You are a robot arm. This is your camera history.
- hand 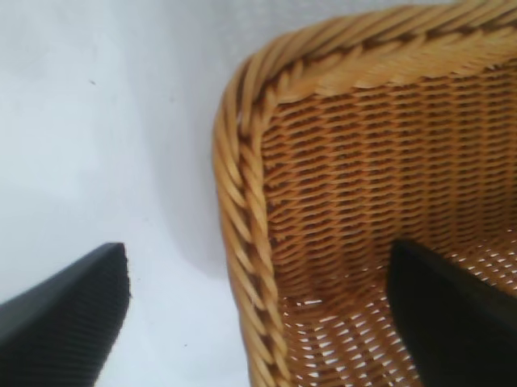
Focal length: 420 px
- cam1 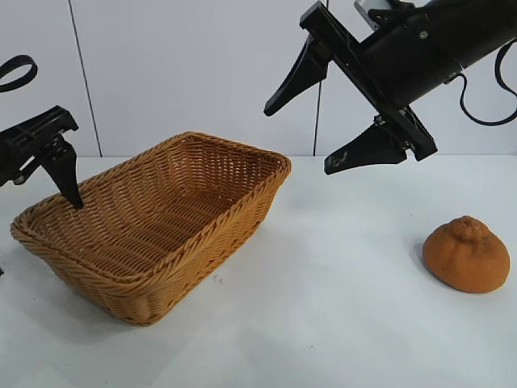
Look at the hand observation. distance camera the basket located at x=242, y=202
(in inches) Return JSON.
{"value_in": 4.9}

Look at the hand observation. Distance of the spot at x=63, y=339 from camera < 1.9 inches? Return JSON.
{"value": false}

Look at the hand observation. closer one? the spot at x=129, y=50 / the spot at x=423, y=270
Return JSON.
{"value": "spot at x=423, y=270"}

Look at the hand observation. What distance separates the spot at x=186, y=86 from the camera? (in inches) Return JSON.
{"value_in": 8.3}

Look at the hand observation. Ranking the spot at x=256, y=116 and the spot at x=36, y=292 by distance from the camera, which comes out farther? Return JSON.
{"value": "spot at x=256, y=116"}

